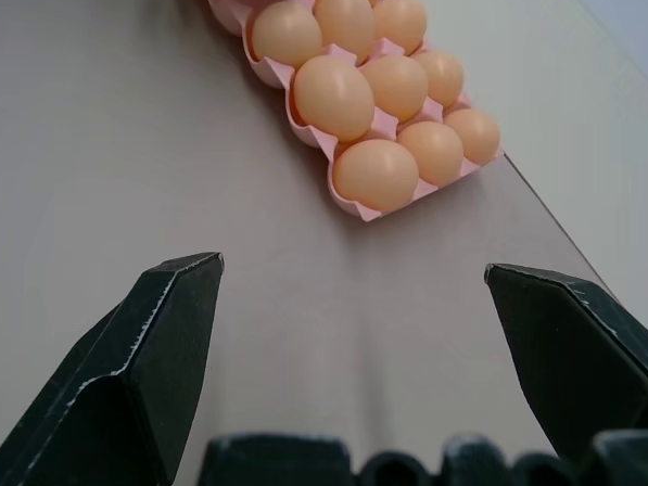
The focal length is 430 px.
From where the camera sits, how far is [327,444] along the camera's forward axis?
0.054 meters

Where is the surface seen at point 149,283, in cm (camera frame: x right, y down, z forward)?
(-2.9, 0.7, 7.0)

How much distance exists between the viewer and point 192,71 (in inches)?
9.65

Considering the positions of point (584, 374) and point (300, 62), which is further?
point (300, 62)

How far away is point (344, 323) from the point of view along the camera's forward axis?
0.205 metres

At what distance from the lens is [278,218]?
22.1 centimetres

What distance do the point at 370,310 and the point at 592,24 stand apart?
558 mm

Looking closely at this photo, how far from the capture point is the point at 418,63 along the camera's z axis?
9.85 inches

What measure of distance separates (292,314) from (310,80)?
11.8 cm

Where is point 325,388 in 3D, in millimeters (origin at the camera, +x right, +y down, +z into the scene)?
(1, 64, 186)

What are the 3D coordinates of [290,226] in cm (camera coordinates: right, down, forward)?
(-1.7, -0.9, 22.1)

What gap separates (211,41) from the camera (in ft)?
0.861

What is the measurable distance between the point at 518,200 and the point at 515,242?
41mm

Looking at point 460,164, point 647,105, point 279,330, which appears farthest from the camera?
point 647,105

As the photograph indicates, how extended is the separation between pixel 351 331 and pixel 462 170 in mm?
123

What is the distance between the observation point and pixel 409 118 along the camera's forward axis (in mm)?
254

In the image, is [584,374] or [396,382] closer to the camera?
[584,374]

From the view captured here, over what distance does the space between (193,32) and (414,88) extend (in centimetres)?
13.8

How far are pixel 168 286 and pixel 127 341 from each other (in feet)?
0.040

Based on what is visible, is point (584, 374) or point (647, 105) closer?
point (584, 374)

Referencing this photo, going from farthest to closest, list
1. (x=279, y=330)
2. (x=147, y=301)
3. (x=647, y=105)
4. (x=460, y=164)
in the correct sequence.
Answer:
(x=647, y=105), (x=460, y=164), (x=279, y=330), (x=147, y=301)

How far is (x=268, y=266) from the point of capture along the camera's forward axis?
204mm

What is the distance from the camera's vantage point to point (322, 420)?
0.179 meters
